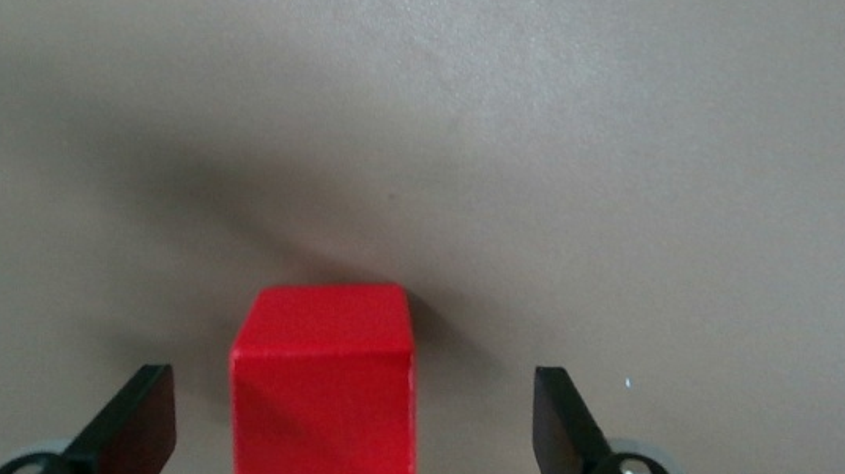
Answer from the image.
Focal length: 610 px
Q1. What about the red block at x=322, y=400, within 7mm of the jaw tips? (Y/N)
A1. N.

